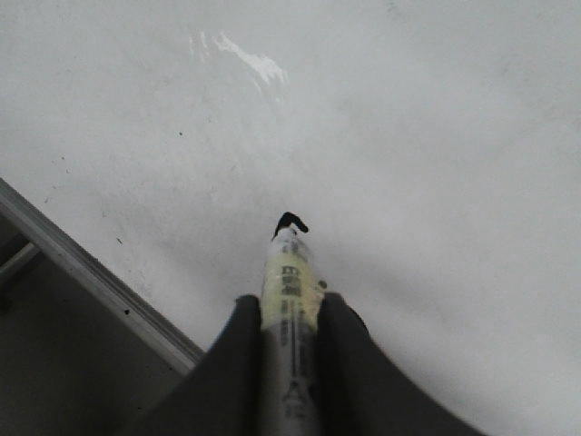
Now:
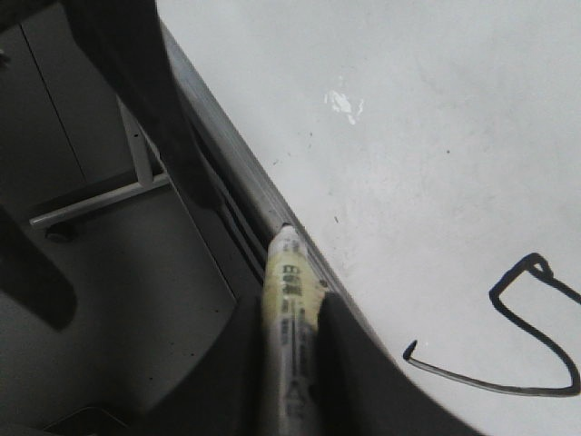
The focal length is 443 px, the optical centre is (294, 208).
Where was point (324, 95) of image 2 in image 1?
[57, 111]
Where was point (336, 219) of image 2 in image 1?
[119, 240]
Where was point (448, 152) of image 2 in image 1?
[180, 134]
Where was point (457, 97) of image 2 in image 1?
[165, 71]
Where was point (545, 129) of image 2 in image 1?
[248, 79]
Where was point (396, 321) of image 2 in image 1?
[205, 324]
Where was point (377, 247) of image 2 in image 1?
[162, 256]
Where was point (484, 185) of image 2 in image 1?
[222, 158]
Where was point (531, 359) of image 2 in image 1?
hidden
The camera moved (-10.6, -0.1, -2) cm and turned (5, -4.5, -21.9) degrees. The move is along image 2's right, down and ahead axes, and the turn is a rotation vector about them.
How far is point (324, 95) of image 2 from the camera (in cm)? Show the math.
Same point in image 1: (57, 111)
Lens distortion: small
With the camera's turn undone = (57, 111) rotated by (-5, 4.5, 21.9) degrees = (146, 82)
Disparity in x = 146 - 324 = -178 px
Pixels from centre = 146 - 294 = -148 px
Depth = (focal length · move right - pixels from centre · move ahead) / disparity = (443 · (-10.6) - (-148) · (-2)) / (-178) = (-4695.8 - 296) / (-178) = -4991.8 / (-178) = 28.0 cm
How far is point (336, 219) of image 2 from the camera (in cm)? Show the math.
Same point in image 1: (119, 240)
Lens distortion: small
With the camera's turn undone = (119, 240) rotated by (-5, 4.5, 21.9) degrees = (150, 217)
Disparity in x = 150 - 336 = -186 px
Pixels from centre = 150 - 294 = -144 px
Depth = (focal length · move right - pixels from centre · move ahead) / disparity = (443 · (-10.6) - (-144) · (-2)) / (-186) = (-4695.8 - 288) / (-186) = -4983.8 / (-186) = 26.8 cm
